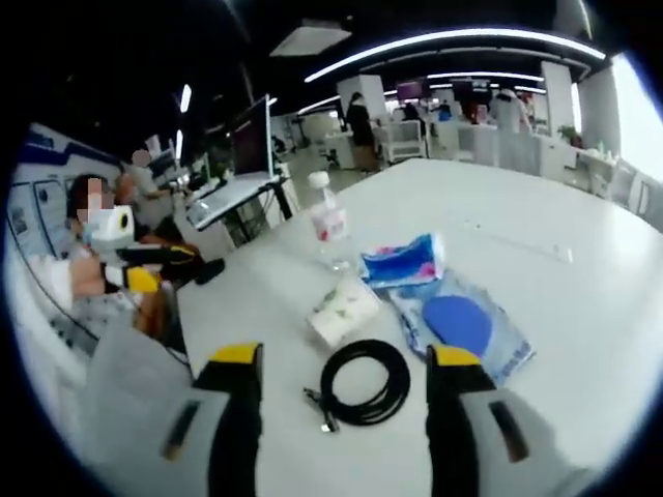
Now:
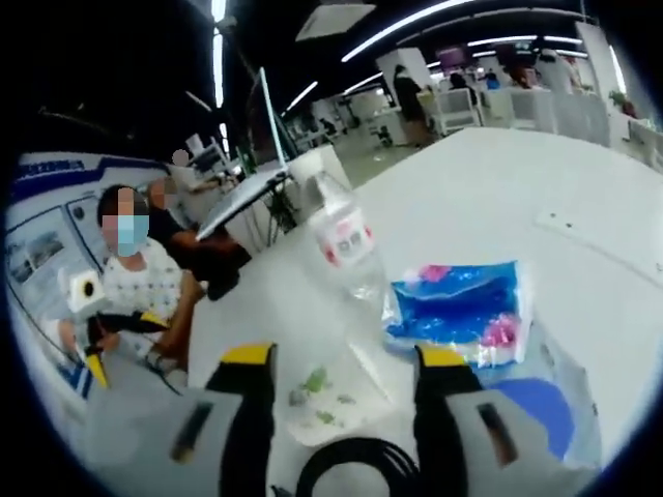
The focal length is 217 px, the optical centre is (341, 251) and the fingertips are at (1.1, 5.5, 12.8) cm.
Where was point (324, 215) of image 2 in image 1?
[324, 208]
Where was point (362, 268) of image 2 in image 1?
[342, 245]
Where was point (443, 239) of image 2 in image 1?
[389, 235]
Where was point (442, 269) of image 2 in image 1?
[390, 249]
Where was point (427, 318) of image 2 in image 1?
[384, 270]
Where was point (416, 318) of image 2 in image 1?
[378, 271]
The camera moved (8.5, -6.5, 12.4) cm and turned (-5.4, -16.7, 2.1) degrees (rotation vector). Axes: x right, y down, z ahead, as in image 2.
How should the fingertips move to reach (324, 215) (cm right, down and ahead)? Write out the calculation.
Match in image 1: (324, 208)
Lens distortion: small
Corrected for the turn = (324, 208) rotated by (5.4, 16.7, -2.1) degrees = (386, 185)
Disparity in x = 386 - 324 = 62 px
Pixels from centre = 386 - 341 = 45 px
Depth = (focal length * move right - pixels from centre * move ahead) / disparity = (217 * 8.5 - 45 * 12.4) / 62 = (1844.5 - 558) / 62 = 1286.5 / 62 = 20.8 cm
Right of the camera = (x - centre x) * depth / focal length = (324 - 341) * 20.8 / 217 = -1.6 cm
Down from the camera = (y - centre y) * depth / focal length = (215 - 251) * 20.8 / 217 = -3.5 cm
From the fingertips = (right, down, depth) - fingertips = (-1.6, -3.5, 20.8) - (1.1, 5.5, 12.8) = (-2.7, -9.0, 8.0) cm
Would closing now pinch that exact spot? no
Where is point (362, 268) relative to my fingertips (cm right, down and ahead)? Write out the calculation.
Match in image 1: (342, 245)
Lens distortion: small
Corrected for the turn = (342, 245) rotated by (5.4, 16.7, -2.1) degrees = (407, 222)
Disparity in y = 222 - 268 = -46 px
Pixels from centre = 222 - 251 = -29 px
Depth = (focal length * move down - pixels from centre * move ahead) / disparity = (217 * (-6.5) - (-29) * 12.4) / (-46) = (-1410.5 - (-359.6)) / (-46) = -1050.9 / (-46) = 22.8 cm
Right of the camera = (x - centre x) * depth / focal length = (362 - 341) * 22.8 / 217 = 2.2 cm
Down from the camera = (y - centre y) * depth / focal length = (268 - 251) * 22.8 / 217 = 1.8 cm
From the fingertips = (right, down, depth) - fingertips = (2.2, 1.8, 22.8) - (1.1, 5.5, 12.8) = (1.1, -3.7, 10.0) cm
Would closing now pinch that exact spot? no
